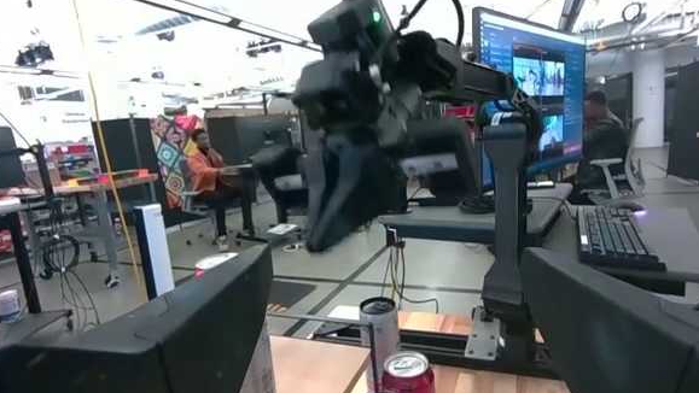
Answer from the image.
- How far off is point (x=500, y=200) from whoever took this picture in feet? Leave out the unit.
= 1.9
- For point (x=279, y=233) and point (x=501, y=53), which is farther from the camera?
= point (x=279, y=233)
- is point (x=117, y=72) closer than 40 feet to the camera
= yes
